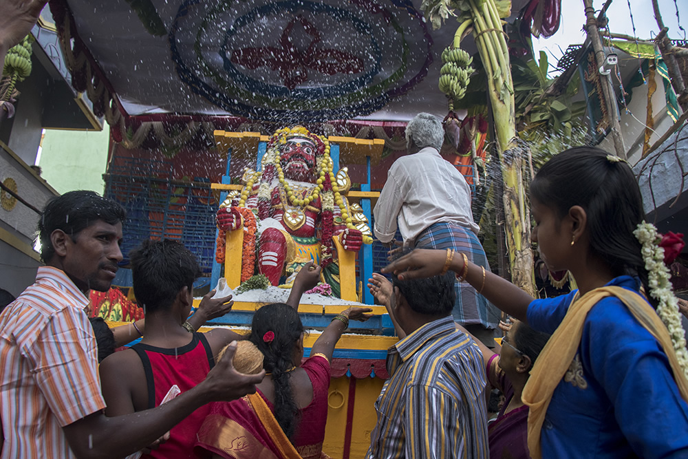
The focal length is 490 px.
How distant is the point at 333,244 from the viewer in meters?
5.21

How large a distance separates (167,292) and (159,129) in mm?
6832

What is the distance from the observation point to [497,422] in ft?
6.18

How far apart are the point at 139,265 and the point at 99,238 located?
11.0 inches

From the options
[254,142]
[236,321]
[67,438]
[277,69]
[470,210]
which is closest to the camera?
[67,438]

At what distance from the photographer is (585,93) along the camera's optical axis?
6.64 m

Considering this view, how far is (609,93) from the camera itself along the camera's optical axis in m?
5.09

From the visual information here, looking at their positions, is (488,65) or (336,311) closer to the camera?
(336,311)

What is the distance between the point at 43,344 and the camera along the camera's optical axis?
52.5 inches

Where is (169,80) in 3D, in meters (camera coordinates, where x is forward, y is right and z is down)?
(7.39, -2.62, -2.25)

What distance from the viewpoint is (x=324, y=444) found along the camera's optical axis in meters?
2.94

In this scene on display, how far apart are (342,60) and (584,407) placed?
6562mm

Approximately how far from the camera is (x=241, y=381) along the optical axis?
1.32 m

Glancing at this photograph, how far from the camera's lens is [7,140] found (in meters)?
8.20

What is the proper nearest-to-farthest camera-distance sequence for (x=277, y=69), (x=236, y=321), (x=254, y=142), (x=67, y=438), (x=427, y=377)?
(x=67, y=438), (x=427, y=377), (x=236, y=321), (x=254, y=142), (x=277, y=69)

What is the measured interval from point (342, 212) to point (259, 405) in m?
3.63

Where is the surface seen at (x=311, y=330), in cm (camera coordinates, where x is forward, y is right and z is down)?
(375, -25, 77)

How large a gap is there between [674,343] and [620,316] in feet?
0.41

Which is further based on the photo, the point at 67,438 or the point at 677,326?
the point at 67,438

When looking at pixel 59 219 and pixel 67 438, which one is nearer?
pixel 67 438

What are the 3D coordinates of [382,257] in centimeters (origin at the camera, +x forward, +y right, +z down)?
(867, 69, 49)

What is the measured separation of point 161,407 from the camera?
1391 millimetres

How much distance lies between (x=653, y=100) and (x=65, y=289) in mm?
8498
